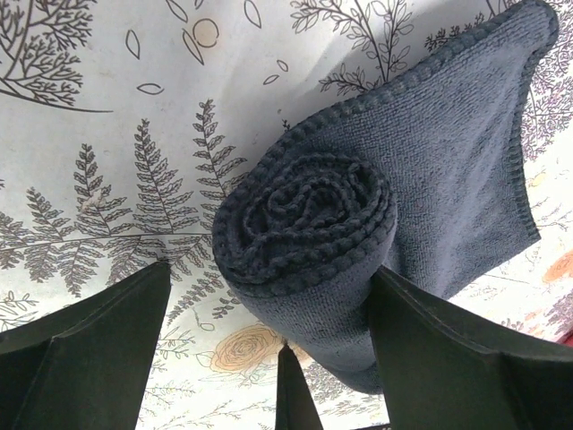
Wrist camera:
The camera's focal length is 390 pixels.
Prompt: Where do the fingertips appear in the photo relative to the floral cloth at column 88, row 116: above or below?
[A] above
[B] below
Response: [B]

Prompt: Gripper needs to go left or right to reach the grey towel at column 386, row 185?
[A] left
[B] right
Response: [B]

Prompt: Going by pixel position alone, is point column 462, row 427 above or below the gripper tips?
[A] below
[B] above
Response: [A]

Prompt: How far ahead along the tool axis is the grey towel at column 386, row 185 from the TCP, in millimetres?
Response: 10 millimetres.

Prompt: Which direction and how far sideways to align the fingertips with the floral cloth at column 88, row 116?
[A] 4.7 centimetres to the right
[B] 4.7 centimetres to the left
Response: [B]

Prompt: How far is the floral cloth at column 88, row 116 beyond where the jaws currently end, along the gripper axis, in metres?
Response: 0.008 metres.

